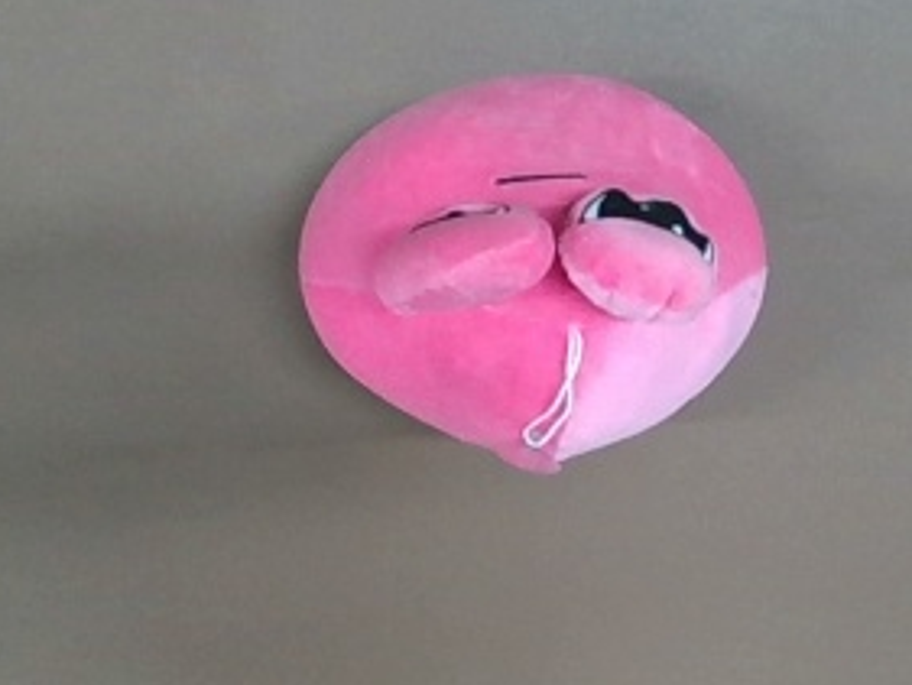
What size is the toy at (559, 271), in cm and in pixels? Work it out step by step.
Actual size ≈ 17.5 cm
Edges: (339, 161), (731, 357)
Apparent size = sqrt((731 - 339)^2 + (357 - 161)^2) = 438 px
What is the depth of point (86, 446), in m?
0.61
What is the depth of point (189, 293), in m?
0.59
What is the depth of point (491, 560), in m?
0.63
